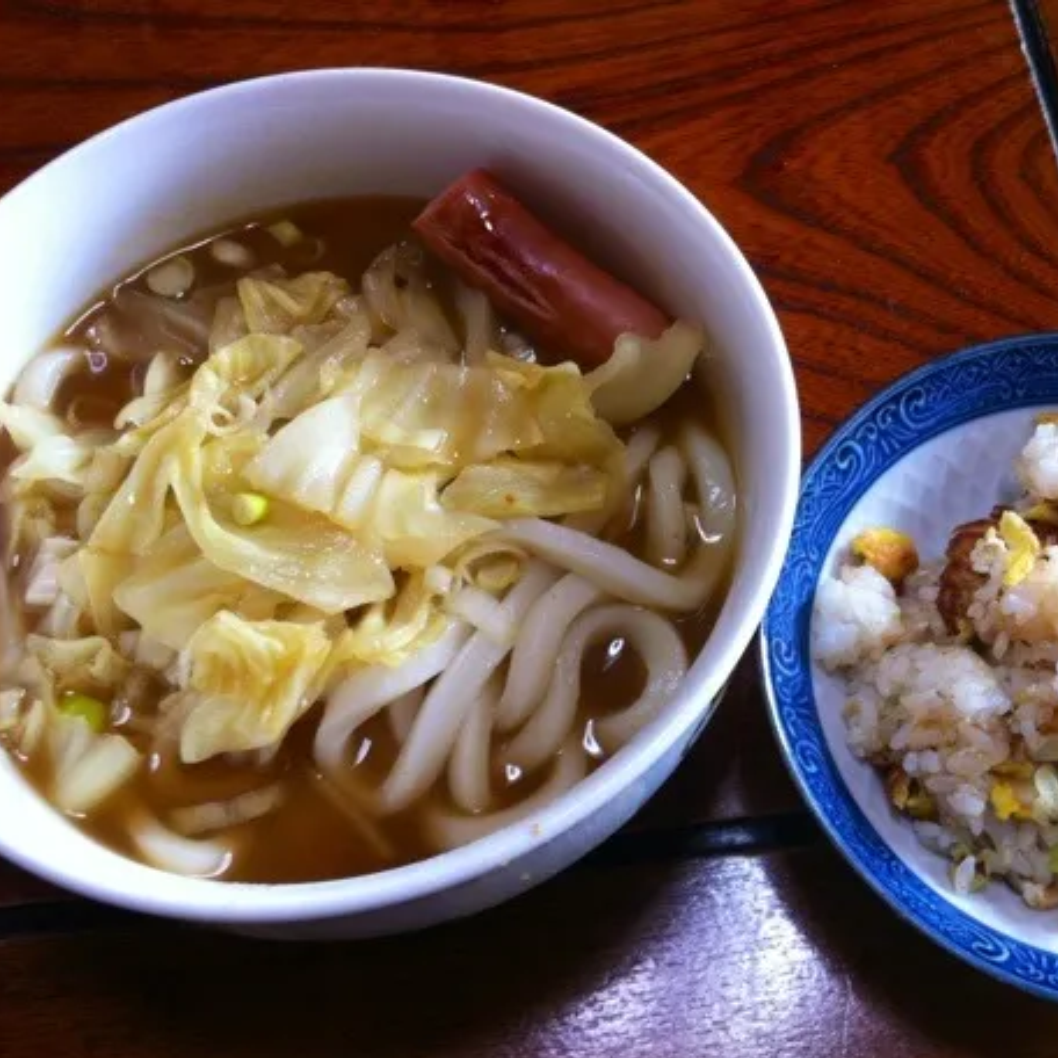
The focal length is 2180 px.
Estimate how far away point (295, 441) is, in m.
0.453
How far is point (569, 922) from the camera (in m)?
0.469
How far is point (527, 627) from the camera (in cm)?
46.4
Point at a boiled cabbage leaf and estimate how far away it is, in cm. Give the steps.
Pixel: (186, 592)
Edge pixels: (84, 553), (284, 599)
Apparent size = √((284 - 84)² + (599 - 553)²) = 205 px
Physical size ≈ 4.2 cm
Distance from the camera = focal length · physical size / apparent size = 2180 · 4.2 / 205 = 44.7 cm
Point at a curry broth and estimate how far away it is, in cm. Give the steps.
Pixel: (305, 803)
Edge pixels: (179, 254), (353, 873)
Apparent size = √((353 - 179)² + (873 - 254)²) = 643 px
Physical size ≈ 13.7 cm
Distance from the camera = focal length · physical size / apparent size = 2180 · 13.7 / 643 = 46.4 cm
